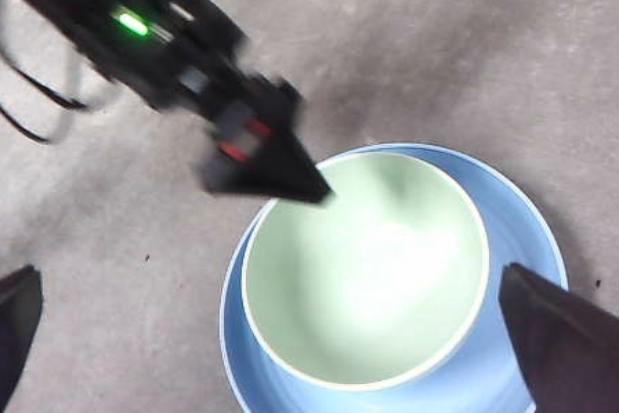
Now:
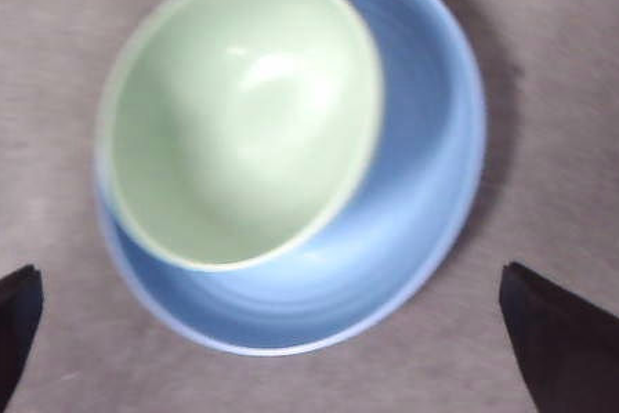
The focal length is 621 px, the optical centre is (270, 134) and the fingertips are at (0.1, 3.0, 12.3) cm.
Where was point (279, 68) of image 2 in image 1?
[394, 238]
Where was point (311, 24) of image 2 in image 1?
[433, 207]
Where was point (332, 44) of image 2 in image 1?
[447, 229]
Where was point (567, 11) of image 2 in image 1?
out of view
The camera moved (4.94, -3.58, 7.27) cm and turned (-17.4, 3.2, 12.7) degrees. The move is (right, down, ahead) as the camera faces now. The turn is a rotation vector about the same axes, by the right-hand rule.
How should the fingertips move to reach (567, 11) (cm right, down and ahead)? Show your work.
Match in image 1: out of view, so can't triangulate
Depth ~ 28.0 cm
Right of the camera ~ 13.2 cm
Down from the camera ~ -5.5 cm
From the fingertips = (right, down, depth) - fingertips = (13.2, -5.5, 28.0) - (0.1, 3.0, 12.3) = (13.1, -8.5, 15.7) cm
Between the fingers? no
